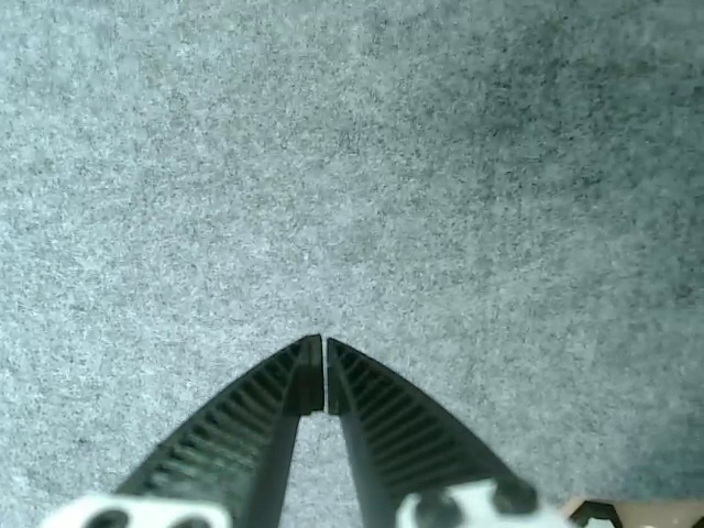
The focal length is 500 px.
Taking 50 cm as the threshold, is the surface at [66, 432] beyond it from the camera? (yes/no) No.
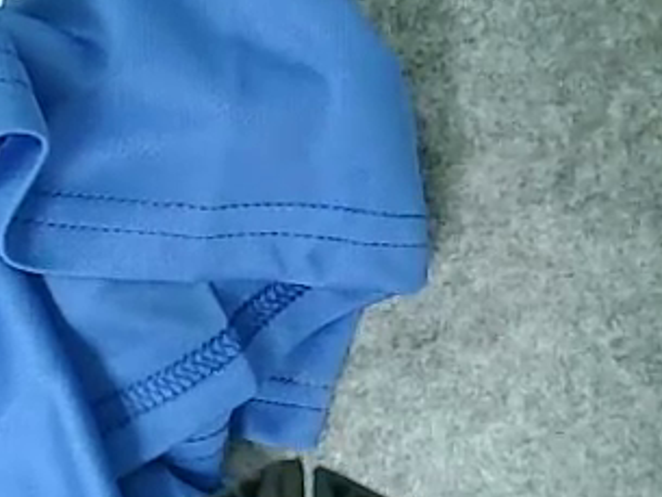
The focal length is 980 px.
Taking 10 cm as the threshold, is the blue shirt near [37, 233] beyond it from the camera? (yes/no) Yes.
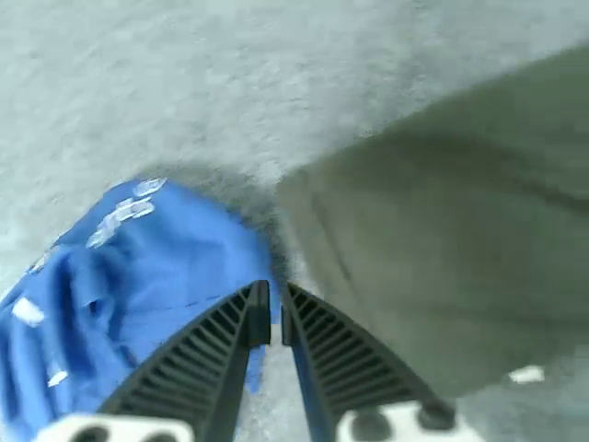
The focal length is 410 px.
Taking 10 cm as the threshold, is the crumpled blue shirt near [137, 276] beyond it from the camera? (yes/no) Yes.
